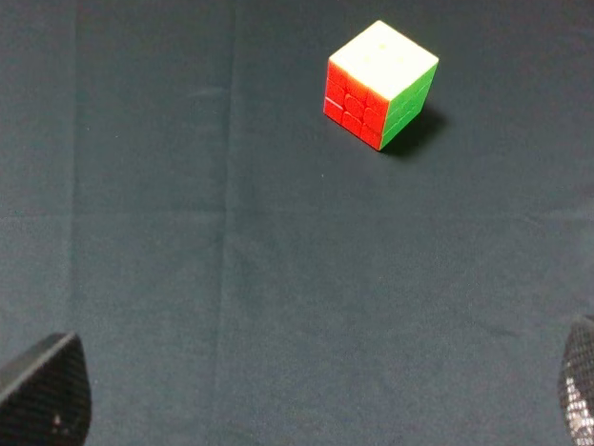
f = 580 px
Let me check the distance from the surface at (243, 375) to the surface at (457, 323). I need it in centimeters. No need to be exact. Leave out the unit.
13

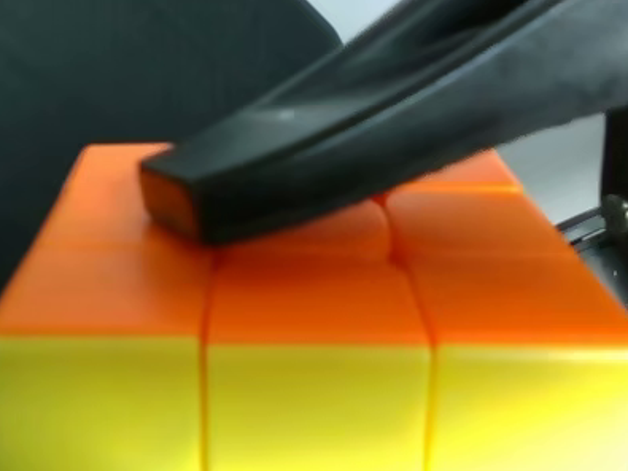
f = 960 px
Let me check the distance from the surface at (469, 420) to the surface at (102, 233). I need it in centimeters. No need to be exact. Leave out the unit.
4

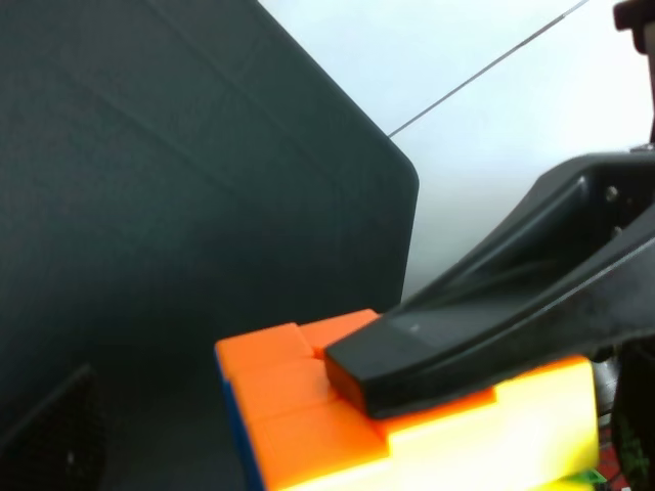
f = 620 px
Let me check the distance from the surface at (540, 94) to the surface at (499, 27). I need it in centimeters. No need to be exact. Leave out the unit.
6

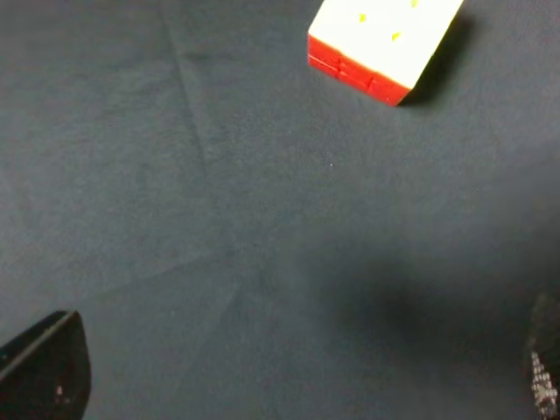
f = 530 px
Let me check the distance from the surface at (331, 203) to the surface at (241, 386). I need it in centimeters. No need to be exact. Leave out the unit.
11

